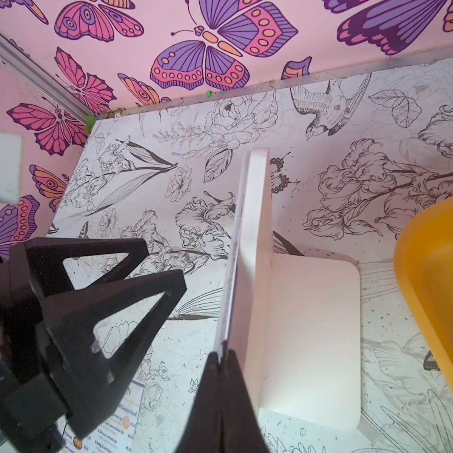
Is the white menu holder at [288, 326] to the gripper's left or to its right?
A. left
B. right
=> B. right
How far does the arm still need to advance before the fingertips are even with the pale SPECIAL MENU sheet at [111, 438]?
A. 35.9 cm
B. 17.8 cm
C. 25.3 cm
D. 12.5 cm
=> D. 12.5 cm
What planar move lines the claw up with the pale SPECIAL MENU sheet, no forward motion?
A. 14.9 cm to the left / 31.4 cm down
B. 14.9 cm to the right / 31.4 cm up
C. 14.9 cm to the right / 31.4 cm down
D. 14.9 cm to the left / 31.4 cm up
=> A. 14.9 cm to the left / 31.4 cm down
How far in front of the tool tip does the white menu holder at [288, 326] sit along the approach axis, ignoring sideways offset?
A. 7.2 cm
B. 14.5 cm
=> B. 14.5 cm
